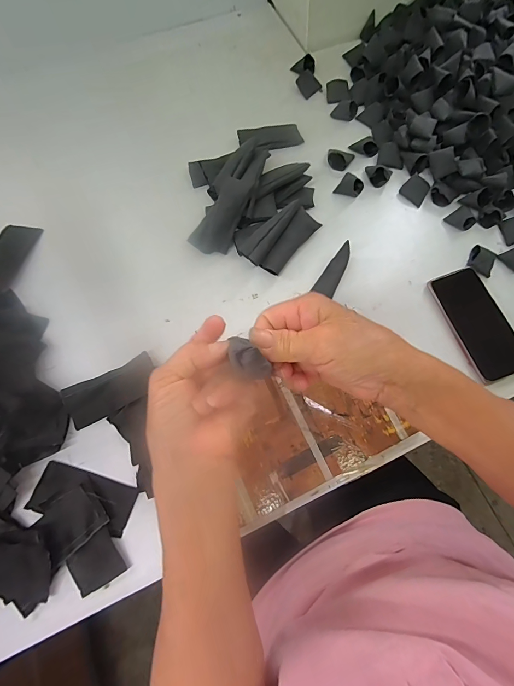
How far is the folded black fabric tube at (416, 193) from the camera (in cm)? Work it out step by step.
Endpoints: (423, 178), (406, 200)
Physical size ≈ 4.4 cm
Size in the image = √((423 - 406)² + (200 - 178)²) = 28 px
Focal length ≈ 340 px
Depth = focal length × physical size / size in the image = 340 × 4.4 / 28 = 53.4 cm
